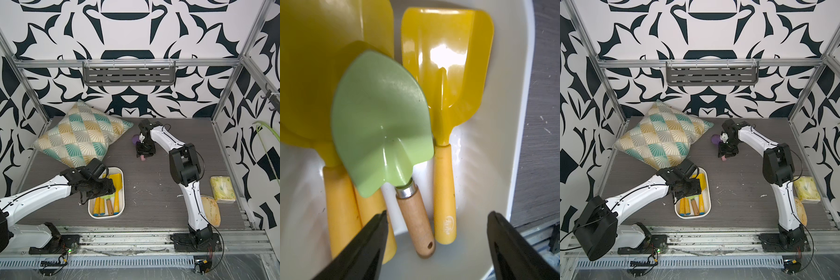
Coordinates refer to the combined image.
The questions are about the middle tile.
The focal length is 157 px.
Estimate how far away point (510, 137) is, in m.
0.118
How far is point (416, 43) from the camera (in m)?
0.111
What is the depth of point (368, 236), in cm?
7.8
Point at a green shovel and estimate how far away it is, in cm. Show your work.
Pixel: (380, 121)
Endpoints: (342, 161), (433, 149)
Size in the image = √((433 - 342)² + (161 - 149)²) = 92 px
Actual size ≈ 6.9 cm
Depth = focal length × actual size / size in the image = 157 × 6.9 / 92 = 11.8 cm
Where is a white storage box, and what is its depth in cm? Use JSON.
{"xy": [519, 121], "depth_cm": 10.9}
